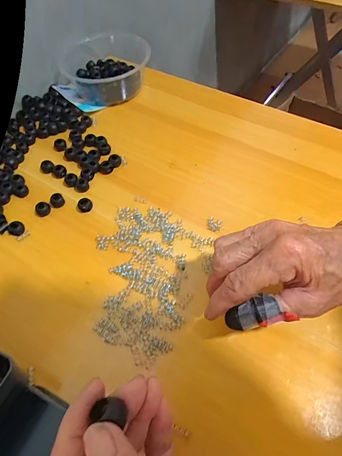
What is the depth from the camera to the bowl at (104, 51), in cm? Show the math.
Opposite edges: (59, 66), (146, 66)
Real size across the view ≈ 14.4 cm
Apparent size = 146 − 59 = 87 px
Focal length ≈ 300 px
Depth = focal length × real size ÷ apparent size = 300 × 14.4 ÷ 87 = 49.7 cm
